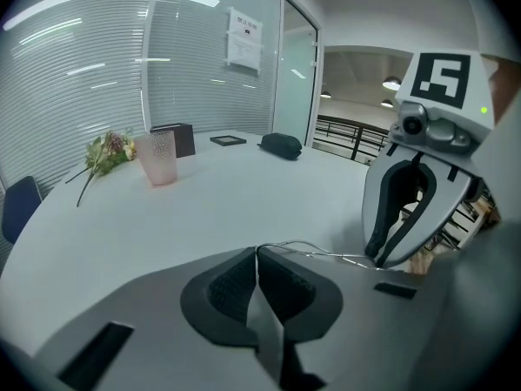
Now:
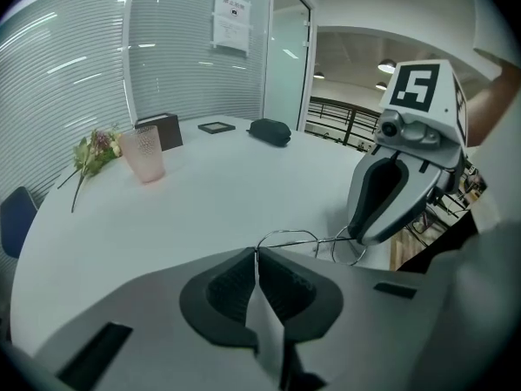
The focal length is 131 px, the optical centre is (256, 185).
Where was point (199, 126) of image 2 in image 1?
[211, 138]
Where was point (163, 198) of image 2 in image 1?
[173, 201]
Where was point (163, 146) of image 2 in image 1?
[178, 152]
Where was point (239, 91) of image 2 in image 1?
[250, 108]
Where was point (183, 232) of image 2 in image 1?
[192, 236]
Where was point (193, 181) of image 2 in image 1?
[205, 187]
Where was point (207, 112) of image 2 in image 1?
[219, 127]
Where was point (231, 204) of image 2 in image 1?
[244, 211]
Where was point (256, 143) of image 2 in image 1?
[266, 156]
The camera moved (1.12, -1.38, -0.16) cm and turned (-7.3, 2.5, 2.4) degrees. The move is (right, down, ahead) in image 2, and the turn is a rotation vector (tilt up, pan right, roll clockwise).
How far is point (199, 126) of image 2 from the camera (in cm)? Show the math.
In image 1: (211, 138)
Lens distortion: too large to triangulate
Estimated depth ≈ 55.5 cm
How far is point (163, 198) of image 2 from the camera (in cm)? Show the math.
In image 1: (173, 201)
Lens distortion: too large to triangulate
Estimated depth ≈ 19.3 cm
